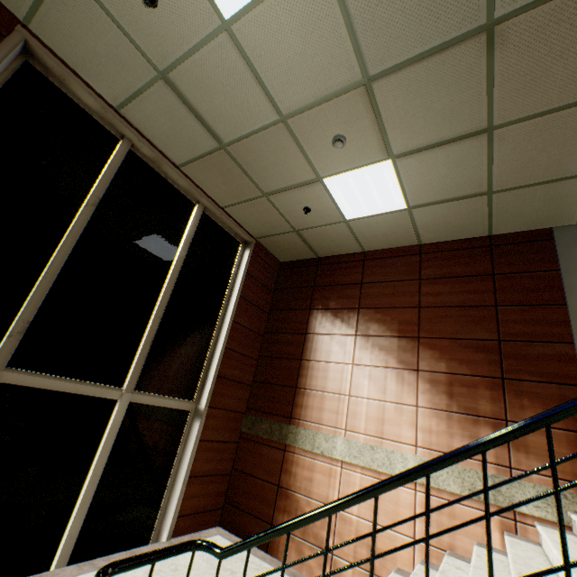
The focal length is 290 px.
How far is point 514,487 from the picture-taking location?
320 cm

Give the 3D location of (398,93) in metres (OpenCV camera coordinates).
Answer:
(1.10, -1.96, 2.90)

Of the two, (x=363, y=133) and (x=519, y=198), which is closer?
(x=363, y=133)

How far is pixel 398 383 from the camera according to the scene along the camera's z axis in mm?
4305

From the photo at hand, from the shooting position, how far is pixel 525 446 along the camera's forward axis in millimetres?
3318

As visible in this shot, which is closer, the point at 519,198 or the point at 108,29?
the point at 108,29

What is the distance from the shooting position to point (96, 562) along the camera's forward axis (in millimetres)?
3234

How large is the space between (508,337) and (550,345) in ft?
1.39

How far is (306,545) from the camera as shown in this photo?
13.2 ft

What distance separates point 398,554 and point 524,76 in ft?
17.2

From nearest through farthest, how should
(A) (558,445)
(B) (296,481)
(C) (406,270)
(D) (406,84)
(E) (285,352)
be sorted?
(D) (406,84)
(A) (558,445)
(B) (296,481)
(C) (406,270)
(E) (285,352)

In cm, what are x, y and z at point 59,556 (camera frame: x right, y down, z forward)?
(-247, 289, 311)

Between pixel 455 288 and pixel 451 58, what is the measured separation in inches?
119

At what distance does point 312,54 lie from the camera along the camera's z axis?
9.00 ft

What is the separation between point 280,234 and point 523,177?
3709mm

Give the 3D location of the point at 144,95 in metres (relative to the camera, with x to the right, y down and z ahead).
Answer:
(-1.73, -2.33, 3.48)

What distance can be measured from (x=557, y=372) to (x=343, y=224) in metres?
3.46

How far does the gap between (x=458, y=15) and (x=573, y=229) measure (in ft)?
11.0

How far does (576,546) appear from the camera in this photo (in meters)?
2.33

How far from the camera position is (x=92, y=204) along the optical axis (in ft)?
11.7

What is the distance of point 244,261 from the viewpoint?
573cm

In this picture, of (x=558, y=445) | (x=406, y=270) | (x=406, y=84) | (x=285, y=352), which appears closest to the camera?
(x=406, y=84)

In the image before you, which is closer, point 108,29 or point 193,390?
point 108,29
